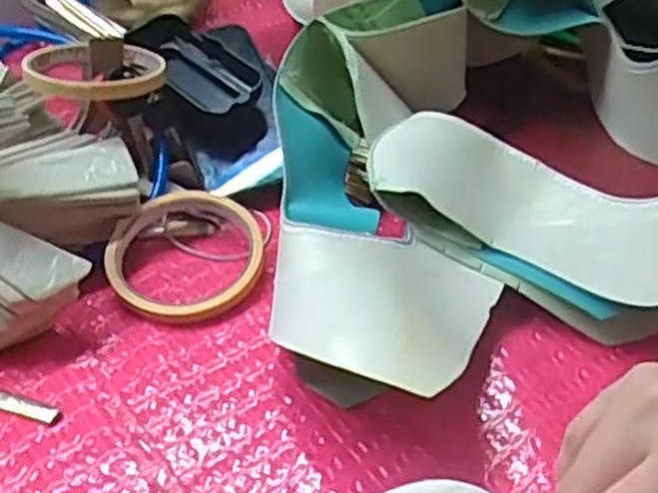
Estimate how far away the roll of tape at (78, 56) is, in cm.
49.7
